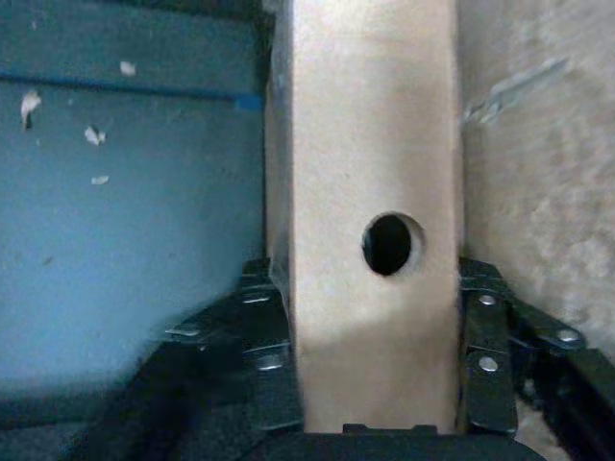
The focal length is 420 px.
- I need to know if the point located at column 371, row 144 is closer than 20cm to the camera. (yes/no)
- Yes
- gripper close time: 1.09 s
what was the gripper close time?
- 1.09 s
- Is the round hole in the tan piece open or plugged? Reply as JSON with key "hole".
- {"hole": "open"}
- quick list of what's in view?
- tan piece, black gripper fingers, blue surface, pale scraps, rough beige surface
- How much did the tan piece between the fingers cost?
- Can't tell its cost from a photo.
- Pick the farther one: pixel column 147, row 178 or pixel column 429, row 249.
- Pixel column 147, row 178
